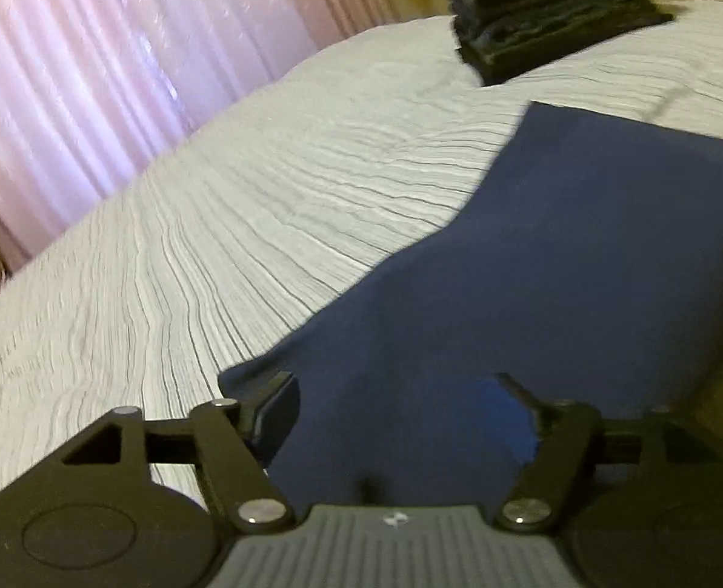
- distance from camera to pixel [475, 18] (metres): 0.643
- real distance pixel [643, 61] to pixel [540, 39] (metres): 0.206
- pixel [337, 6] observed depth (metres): 1.852
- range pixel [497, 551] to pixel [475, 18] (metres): 0.784
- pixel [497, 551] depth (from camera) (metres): 0.061
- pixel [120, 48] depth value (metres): 1.503
